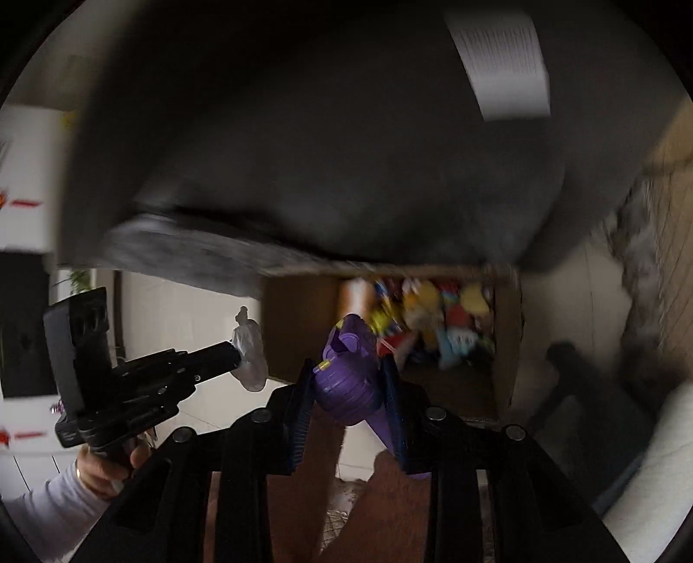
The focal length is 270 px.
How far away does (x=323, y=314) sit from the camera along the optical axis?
577 millimetres

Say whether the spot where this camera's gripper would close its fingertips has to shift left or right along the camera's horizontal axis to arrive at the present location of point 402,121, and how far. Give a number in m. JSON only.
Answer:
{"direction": "right", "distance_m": 0.026}

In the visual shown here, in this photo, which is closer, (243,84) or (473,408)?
(243,84)

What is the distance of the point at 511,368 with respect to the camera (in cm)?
28.1

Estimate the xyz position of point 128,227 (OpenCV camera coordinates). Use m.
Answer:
(-0.210, -0.070, 0.182)

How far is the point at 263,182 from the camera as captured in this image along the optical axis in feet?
0.56

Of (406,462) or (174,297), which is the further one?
(174,297)

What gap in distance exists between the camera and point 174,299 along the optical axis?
4.128ft

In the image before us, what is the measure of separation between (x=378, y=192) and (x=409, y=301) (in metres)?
0.39

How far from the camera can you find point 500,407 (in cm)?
29.4

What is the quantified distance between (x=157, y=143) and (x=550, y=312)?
744mm

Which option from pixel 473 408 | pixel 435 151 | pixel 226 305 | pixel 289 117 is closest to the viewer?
pixel 289 117

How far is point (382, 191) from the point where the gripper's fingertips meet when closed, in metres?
0.14

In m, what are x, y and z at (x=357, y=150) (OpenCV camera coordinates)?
(0.005, -0.089, 0.140)

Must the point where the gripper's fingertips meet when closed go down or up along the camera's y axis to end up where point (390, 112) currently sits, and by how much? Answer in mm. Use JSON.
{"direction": "up", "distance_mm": 129}

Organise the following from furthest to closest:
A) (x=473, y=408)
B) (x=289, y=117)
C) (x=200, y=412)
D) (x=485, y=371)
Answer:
(x=200, y=412), (x=485, y=371), (x=473, y=408), (x=289, y=117)

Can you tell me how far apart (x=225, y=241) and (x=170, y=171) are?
131mm

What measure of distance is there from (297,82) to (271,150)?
0.06 m

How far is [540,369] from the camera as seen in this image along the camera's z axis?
0.52 meters

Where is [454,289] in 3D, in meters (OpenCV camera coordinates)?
(0.216, -0.022, 0.515)

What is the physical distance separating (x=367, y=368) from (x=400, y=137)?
0.12m

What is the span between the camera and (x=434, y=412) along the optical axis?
78mm

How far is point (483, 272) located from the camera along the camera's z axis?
0.31 meters

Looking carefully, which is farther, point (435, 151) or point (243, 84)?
point (435, 151)

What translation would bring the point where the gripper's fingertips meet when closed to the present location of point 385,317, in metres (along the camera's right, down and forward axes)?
(0.079, 0.001, 0.454)

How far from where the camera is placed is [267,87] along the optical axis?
8.4 centimetres

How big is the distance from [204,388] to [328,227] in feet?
4.15
